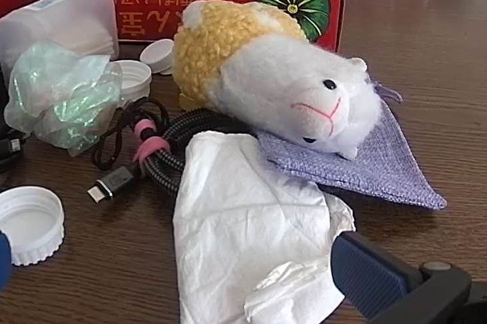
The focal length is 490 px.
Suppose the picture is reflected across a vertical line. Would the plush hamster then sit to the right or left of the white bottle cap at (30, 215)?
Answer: left
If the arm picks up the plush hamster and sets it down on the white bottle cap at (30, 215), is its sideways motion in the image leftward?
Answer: yes
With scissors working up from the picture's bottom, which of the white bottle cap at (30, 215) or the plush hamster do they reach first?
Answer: the white bottle cap
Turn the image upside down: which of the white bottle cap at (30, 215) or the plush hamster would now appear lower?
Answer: the plush hamster
